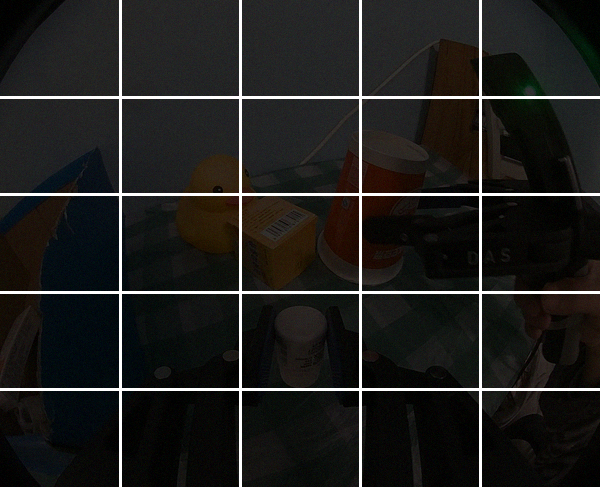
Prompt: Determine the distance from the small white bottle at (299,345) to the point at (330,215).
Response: 0.120 metres

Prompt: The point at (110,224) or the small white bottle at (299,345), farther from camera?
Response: the point at (110,224)

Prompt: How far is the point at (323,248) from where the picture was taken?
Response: 0.208 metres

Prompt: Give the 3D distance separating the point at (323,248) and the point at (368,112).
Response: 0.282 metres

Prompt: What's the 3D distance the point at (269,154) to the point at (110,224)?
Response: 0.233 metres

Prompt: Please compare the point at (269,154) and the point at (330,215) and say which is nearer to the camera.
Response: the point at (330,215)

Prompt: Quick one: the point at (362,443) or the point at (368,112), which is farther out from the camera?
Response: the point at (368,112)

